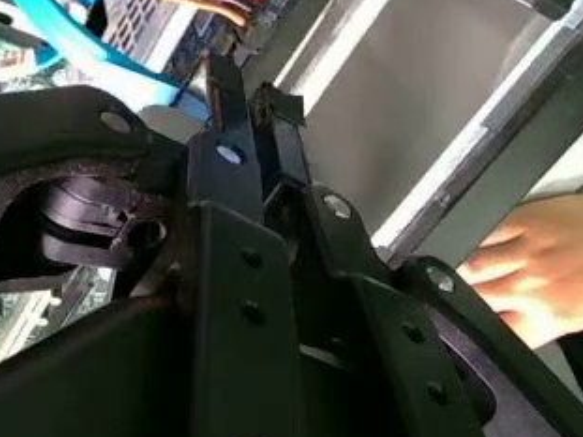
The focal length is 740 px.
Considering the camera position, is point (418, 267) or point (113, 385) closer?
point (113, 385)

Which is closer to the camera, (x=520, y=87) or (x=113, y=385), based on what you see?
(x=113, y=385)

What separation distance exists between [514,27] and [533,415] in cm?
12.8

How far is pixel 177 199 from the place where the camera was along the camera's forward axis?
110 millimetres

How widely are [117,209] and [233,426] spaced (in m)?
0.050

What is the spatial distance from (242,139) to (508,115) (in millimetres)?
99

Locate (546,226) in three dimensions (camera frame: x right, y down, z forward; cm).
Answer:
(15.6, 0.4, 48.3)

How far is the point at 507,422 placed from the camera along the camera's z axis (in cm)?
11.0

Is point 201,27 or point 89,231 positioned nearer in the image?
point 89,231

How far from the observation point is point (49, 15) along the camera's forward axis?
0.460 ft

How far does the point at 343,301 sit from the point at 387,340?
1.2 cm

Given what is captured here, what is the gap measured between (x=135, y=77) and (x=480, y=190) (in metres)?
0.105

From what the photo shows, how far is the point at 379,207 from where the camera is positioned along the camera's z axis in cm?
23.6

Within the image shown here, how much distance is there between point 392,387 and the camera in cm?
8.7

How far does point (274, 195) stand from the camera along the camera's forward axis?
132mm

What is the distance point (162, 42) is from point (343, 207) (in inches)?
3.16

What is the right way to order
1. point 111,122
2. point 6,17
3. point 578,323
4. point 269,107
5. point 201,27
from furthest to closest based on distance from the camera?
1. point 578,323
2. point 6,17
3. point 201,27
4. point 269,107
5. point 111,122

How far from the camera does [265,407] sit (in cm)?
7.3

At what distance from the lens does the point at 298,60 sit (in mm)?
193

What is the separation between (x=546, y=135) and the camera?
0.664ft

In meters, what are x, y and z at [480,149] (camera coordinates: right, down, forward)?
(0.050, -0.019, 0.206)

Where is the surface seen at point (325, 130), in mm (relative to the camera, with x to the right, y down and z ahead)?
(13, -35, 295)

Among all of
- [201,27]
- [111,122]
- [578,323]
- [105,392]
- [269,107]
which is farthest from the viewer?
[578,323]
